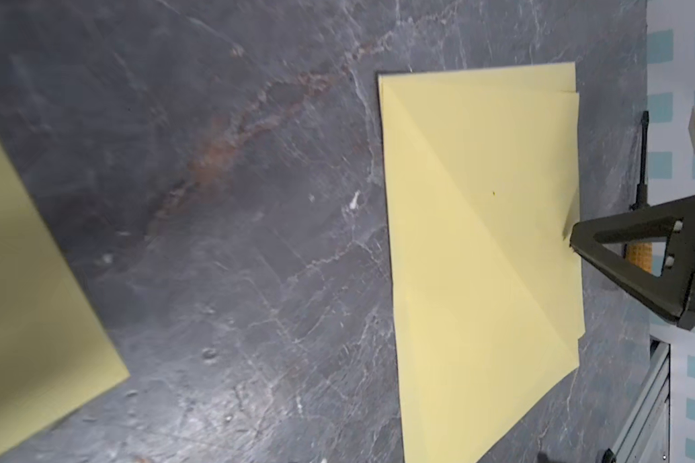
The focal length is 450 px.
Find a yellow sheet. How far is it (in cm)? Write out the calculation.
Position in the image: (479, 132)
Edges: (476, 70), (501, 436)
Size in pixels = √((501 - 476)² + (436 - 70)²) = 367 px
Actual size ≈ 19.7 cm
Depth = focal length × actual size / size in pixels = 450 × 19.7 / 367 = 24.2 cm
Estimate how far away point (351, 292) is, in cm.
17.5
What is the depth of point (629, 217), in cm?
30.7
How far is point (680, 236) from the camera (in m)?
0.283
